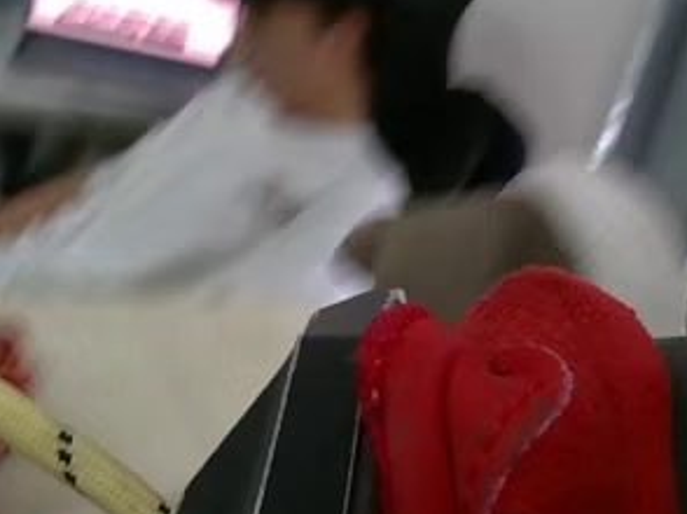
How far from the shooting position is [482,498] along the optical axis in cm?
6.3

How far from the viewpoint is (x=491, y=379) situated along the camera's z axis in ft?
0.231

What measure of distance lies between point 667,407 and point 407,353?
0.84 inches

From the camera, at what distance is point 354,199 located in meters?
0.987

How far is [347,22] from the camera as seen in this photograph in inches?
38.56

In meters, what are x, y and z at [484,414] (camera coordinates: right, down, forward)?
(0.010, 0.012, 0.068)

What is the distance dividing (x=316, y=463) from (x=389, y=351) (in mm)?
13

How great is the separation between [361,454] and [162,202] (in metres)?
0.935

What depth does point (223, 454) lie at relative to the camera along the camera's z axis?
2.79 inches

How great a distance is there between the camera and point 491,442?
0.215 feet

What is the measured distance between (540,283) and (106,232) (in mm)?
926

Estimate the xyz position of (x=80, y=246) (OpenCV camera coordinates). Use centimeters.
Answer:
(-26.0, -1.0, 97.0)

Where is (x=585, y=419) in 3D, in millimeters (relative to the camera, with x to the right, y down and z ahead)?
(18, 12, 66)

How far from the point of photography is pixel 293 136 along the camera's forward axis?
39.31 inches

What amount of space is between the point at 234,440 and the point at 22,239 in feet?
3.092

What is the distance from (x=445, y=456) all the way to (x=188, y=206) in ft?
3.054

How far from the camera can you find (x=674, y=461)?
68mm

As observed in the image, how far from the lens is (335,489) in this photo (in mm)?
62
